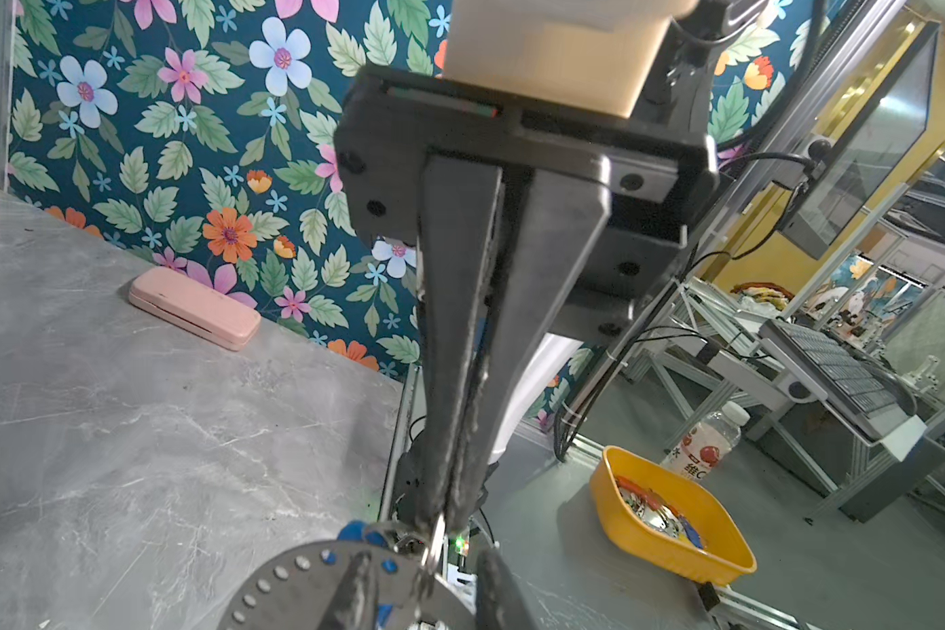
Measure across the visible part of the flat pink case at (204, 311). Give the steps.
True size: about 17.0 cm
Edges: (135, 278), (253, 335)
Size in pixels = sqrt((253 - 135)^2 + (335 - 278)^2) = 131 px
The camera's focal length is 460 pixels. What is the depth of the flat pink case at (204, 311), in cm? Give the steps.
Depth = focal length * true size / size in pixels = 460 * 17.0 / 131 = 59.7 cm
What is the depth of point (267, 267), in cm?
76.5
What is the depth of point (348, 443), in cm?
59.9
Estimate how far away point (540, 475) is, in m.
0.723
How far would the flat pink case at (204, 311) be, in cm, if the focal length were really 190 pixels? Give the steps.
Depth = focal length * true size / size in pixels = 190 * 17.0 / 131 = 24.7 cm
